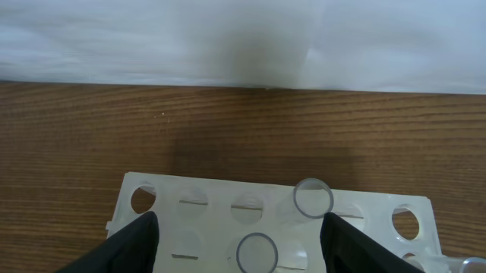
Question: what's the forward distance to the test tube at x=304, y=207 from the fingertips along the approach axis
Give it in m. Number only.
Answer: 0.038

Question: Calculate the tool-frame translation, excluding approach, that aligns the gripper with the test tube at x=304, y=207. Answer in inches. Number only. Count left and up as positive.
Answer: (-1.4, -0.9)

